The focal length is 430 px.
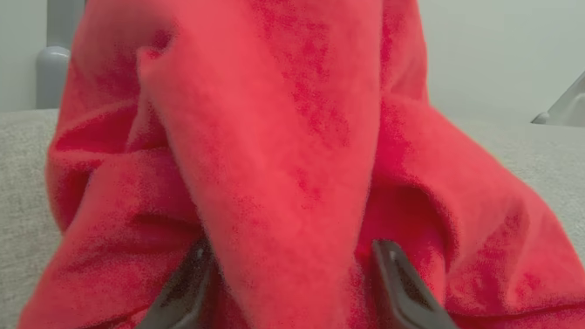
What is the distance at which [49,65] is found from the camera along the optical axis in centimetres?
44.2

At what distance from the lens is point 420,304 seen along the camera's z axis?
0.085 metres

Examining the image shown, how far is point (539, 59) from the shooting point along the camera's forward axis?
2.776 ft

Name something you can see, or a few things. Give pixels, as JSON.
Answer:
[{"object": "heaped red garment", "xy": [262, 76]}]

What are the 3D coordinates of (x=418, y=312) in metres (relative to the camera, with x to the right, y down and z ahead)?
(0.025, 0.029, 0.081)

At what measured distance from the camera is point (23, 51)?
42.6 cm

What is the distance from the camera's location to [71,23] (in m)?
0.431

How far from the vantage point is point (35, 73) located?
1.466 ft

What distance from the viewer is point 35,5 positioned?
40.6 centimetres

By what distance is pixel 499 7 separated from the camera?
0.688m
